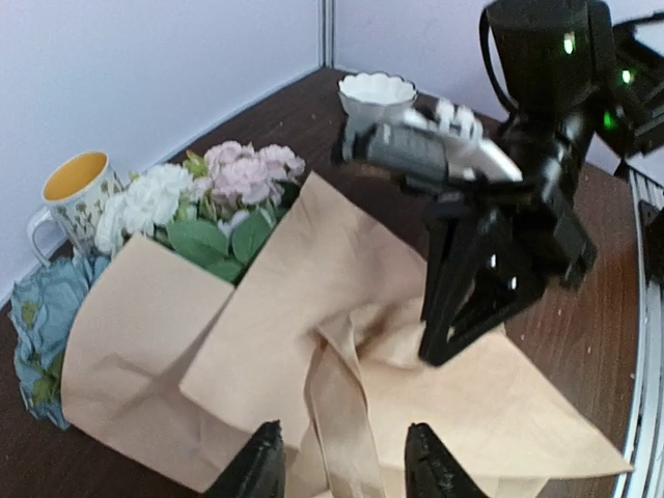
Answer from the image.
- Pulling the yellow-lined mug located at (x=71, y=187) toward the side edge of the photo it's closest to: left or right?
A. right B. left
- B. left
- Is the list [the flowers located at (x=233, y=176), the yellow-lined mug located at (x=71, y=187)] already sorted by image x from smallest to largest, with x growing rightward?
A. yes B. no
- B. no
